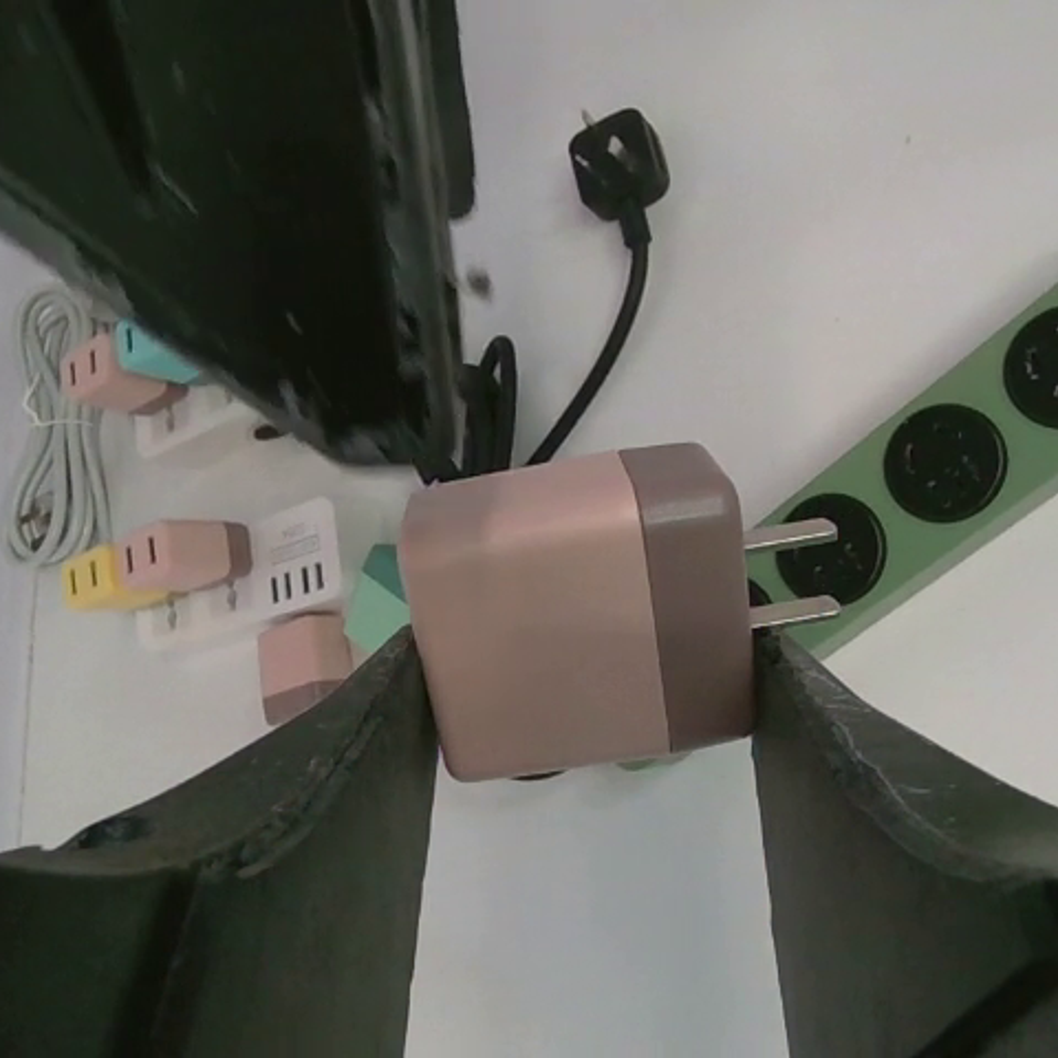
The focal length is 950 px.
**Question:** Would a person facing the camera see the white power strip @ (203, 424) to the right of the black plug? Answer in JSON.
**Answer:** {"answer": "yes"}

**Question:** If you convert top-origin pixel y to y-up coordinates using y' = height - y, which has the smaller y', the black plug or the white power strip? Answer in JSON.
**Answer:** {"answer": "the white power strip"}

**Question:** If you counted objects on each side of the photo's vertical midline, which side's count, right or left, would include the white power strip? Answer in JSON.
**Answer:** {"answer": "left"}

